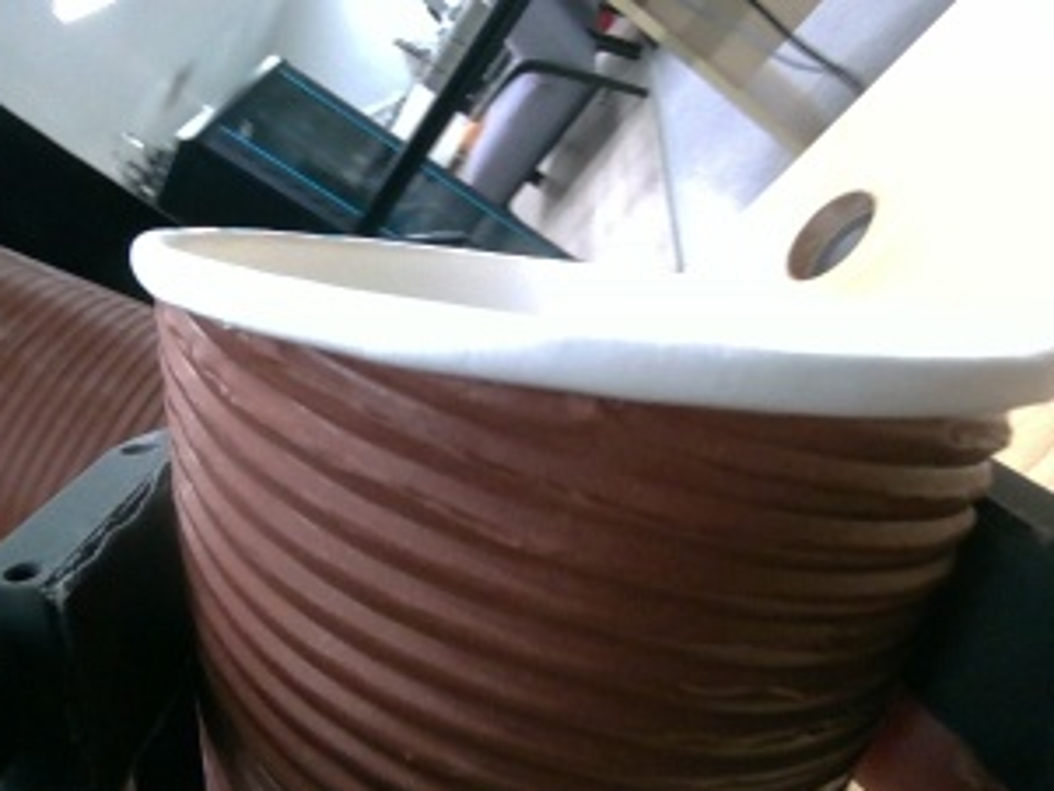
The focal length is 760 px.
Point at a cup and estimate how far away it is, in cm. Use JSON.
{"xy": [569, 579], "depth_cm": 5.5}
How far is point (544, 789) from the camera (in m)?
0.060
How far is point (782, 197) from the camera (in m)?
0.419
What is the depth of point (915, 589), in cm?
6.6
